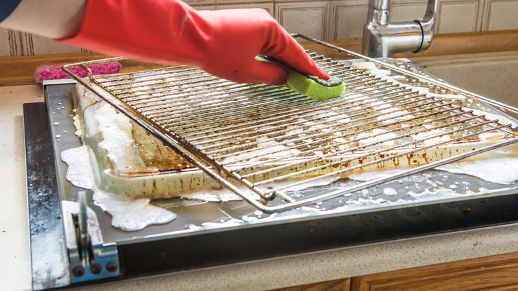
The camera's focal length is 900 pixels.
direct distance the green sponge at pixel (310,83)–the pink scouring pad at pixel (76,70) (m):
0.32
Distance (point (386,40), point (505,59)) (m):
0.27
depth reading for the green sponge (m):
0.92
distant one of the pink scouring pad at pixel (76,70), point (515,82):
point (515,82)
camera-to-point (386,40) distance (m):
1.18
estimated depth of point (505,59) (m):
1.35
